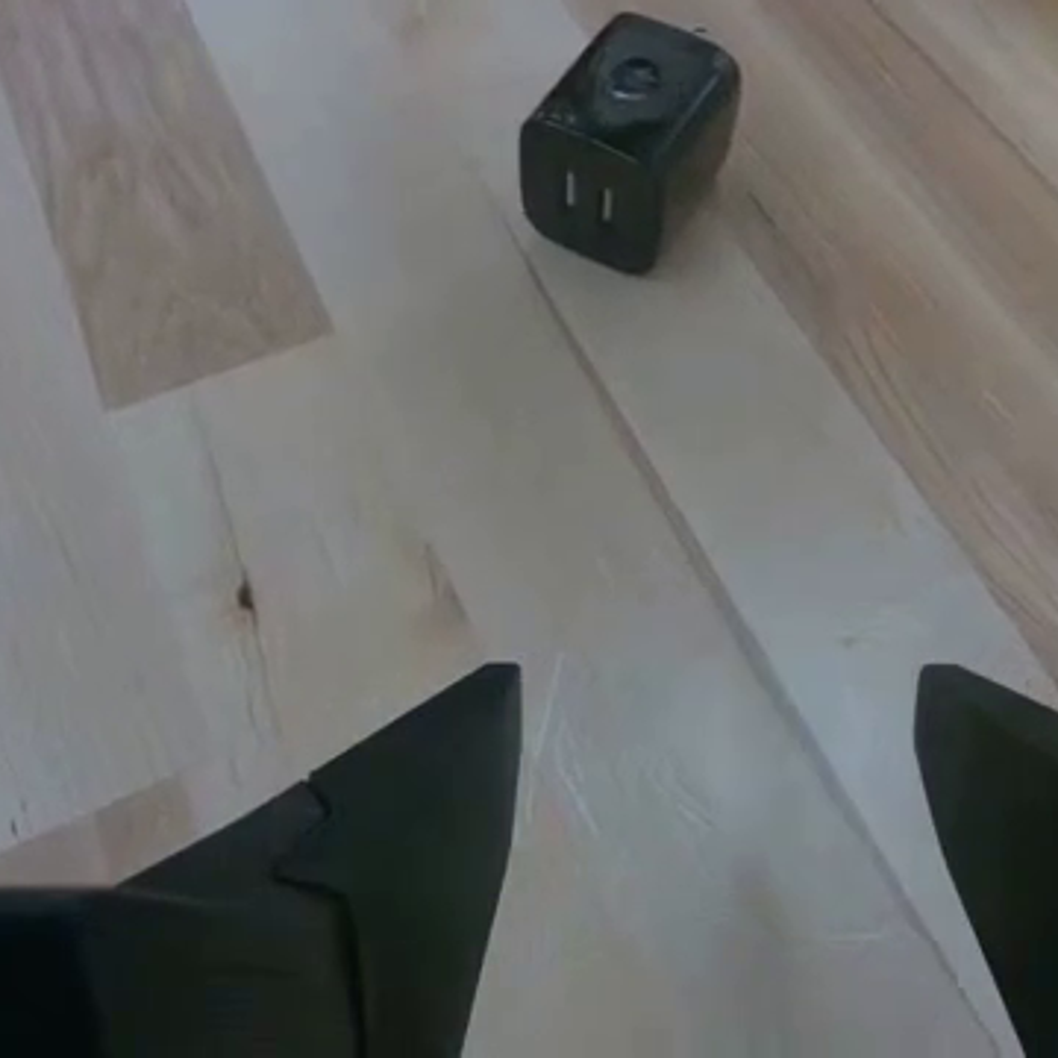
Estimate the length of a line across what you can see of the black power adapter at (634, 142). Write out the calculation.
Physical span ≈ 3.6 cm
Edge pixels: (549, 93), (707, 185)
Apparent span = √((707 − 549)² + (185 − 93)²) = 183 px
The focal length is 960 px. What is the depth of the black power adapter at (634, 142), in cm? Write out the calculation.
Distance from the camera = focal length × physical span ÷ apparent span = 960 × 3.6 ÷ 183 = 18.9 cm
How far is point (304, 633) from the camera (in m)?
0.165
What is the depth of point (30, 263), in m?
0.198
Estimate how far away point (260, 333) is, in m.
0.193
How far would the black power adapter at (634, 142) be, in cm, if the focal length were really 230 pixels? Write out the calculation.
Distance from the camera = focal length × physical span ÷ apparent span = 230 × 3.6 ÷ 183 = 4.5 cm
